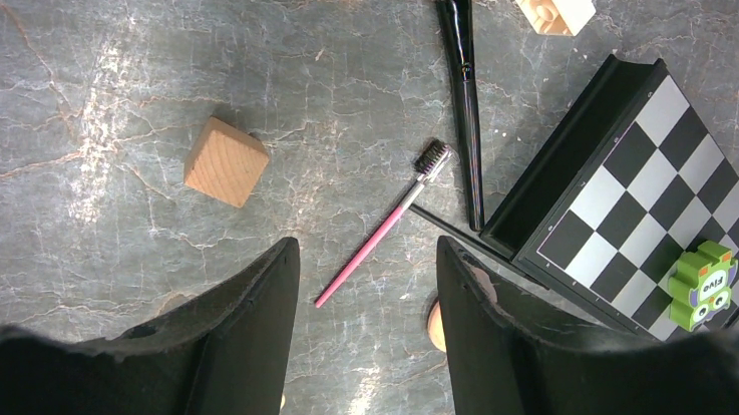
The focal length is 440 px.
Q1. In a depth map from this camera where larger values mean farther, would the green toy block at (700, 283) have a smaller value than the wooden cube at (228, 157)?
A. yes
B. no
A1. B.

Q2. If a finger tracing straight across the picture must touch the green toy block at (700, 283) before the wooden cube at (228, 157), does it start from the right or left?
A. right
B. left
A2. A.

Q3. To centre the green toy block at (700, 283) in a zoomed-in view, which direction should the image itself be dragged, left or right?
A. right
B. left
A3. B.

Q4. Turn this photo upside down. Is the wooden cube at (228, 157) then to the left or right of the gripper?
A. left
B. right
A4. B.

